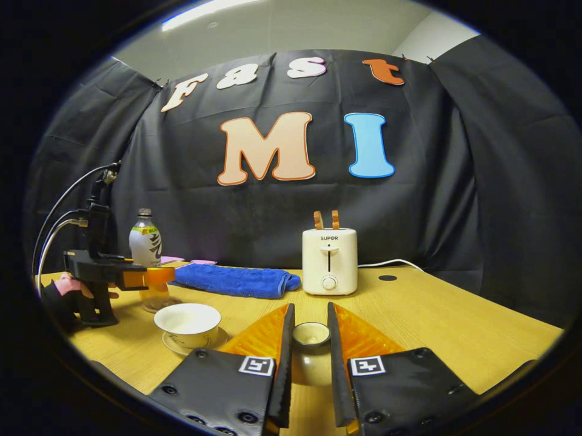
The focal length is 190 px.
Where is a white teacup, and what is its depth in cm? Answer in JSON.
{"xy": [188, 320], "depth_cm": 17.3}
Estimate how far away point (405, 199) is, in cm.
61.2
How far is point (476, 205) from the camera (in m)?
0.504
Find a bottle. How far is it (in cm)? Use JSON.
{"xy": [150, 252], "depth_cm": 24.5}
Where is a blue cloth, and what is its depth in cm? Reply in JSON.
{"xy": [242, 282], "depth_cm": 45.3}
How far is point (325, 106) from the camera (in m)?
0.681
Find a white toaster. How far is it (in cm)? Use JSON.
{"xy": [328, 244], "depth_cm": 41.6}
